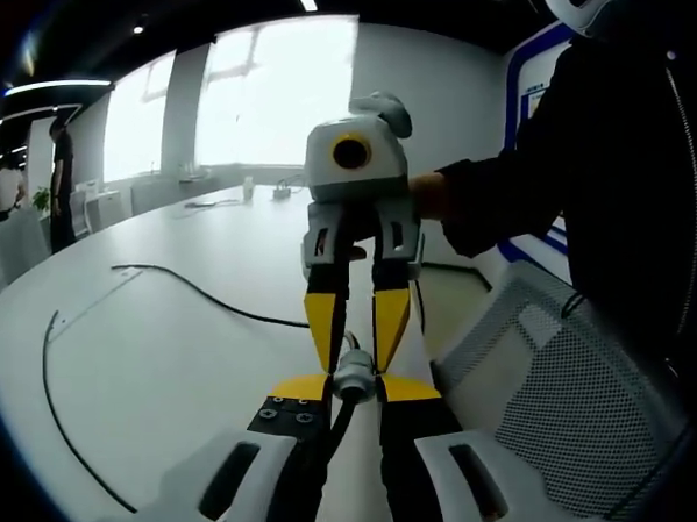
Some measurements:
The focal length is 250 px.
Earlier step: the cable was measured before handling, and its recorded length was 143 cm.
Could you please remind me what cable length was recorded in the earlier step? 143 cm
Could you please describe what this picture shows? In a bright room with large windows, two grippers with black and yellow fingers meet at a grey fitting on a black cable beside a long white table, while a person in dark clothing stands on the right.
What distance separates the surface at [237, 122] from the surface at [264, 161] in feet? About 1.9 ft
In this photo, does the surface at [404, 349] lie less than 2.3 ft from the point the shot was taken from? Yes
The surface at [165, 134] to the gland located at [351, 376], how far in feet? About 11.5 ft
Which is the more faraway one, the surface at [413, 336] or the gland located at [351, 376]? The surface at [413, 336]
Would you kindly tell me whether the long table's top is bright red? No, the table top is white.
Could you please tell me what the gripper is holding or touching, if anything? It is at a grey cylindrical fitting with a black cable coming out of it.
